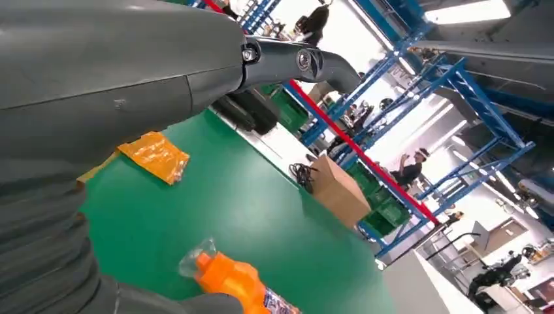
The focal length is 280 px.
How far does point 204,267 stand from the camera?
0.36m

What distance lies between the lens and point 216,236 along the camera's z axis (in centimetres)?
48.5
